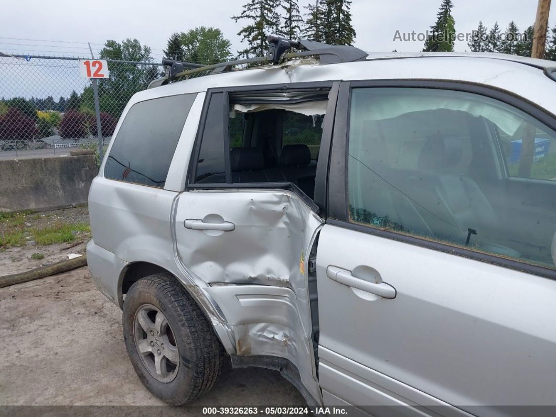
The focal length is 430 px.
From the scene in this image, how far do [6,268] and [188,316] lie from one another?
12.0ft

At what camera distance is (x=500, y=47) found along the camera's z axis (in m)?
18.3

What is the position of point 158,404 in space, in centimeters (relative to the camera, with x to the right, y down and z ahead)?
(-72, 119, 263)

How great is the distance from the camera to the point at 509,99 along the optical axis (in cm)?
145

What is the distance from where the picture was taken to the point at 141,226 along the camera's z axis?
2.56m

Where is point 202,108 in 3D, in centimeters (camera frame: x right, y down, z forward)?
(-42, -56, 242)

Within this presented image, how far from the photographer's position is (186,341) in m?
2.33

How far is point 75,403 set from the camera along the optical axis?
8.71 feet

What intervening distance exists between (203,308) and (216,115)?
1048 millimetres

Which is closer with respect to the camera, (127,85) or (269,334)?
(269,334)

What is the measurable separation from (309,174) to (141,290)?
4.95 feet

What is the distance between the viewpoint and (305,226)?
76.2 inches

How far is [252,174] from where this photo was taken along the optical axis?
2.91 m

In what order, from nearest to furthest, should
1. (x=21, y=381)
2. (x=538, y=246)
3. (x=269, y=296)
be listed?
(x=538, y=246), (x=269, y=296), (x=21, y=381)

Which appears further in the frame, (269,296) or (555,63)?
(269,296)

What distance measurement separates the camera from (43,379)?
2.90m

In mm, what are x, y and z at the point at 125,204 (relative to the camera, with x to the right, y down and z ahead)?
(-944, -26, 2682)

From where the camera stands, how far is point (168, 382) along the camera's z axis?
2.54 m

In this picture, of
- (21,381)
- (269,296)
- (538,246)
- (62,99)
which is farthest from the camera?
(62,99)

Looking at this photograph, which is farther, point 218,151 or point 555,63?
point 218,151

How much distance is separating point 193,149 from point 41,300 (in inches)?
108

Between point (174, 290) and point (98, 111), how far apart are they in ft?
18.0

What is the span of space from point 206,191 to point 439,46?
35.6m
